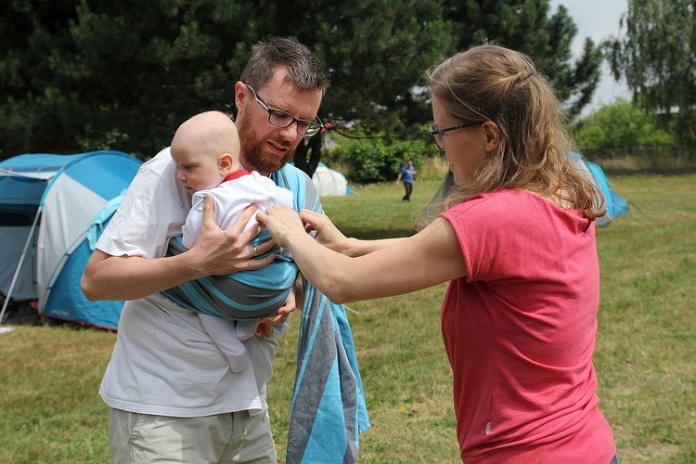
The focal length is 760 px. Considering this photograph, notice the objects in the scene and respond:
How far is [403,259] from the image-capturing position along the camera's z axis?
1.69 metres

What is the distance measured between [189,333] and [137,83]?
10.1m

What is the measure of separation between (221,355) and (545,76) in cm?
113

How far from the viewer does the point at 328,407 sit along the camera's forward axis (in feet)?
7.52

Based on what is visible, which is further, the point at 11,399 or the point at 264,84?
the point at 11,399

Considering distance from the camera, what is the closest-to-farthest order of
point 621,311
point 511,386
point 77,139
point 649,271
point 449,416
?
point 511,386
point 449,416
point 621,311
point 649,271
point 77,139

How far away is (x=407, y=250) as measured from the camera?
1.70 metres

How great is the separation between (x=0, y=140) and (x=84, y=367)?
248 inches

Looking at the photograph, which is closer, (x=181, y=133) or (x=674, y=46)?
(x=181, y=133)

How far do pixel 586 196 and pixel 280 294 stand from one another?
2.72 feet

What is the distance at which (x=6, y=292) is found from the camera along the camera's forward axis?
848 centimetres

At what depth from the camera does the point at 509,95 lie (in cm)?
172

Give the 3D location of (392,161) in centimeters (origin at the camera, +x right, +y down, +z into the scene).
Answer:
(185, -294, 3181)

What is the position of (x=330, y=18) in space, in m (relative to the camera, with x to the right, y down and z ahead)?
(-0.26, -3.19, 11.31)

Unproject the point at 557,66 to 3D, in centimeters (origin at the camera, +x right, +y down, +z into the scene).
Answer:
(459, -363, 1661)

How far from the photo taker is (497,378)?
1748 millimetres

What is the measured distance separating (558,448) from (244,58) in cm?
922

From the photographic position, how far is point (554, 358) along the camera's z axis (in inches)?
68.9

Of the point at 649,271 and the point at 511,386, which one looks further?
the point at 649,271

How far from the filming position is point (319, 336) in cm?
233

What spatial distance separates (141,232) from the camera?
6.45 feet

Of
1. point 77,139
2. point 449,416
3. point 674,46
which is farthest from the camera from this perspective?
point 674,46

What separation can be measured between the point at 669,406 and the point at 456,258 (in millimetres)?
3780
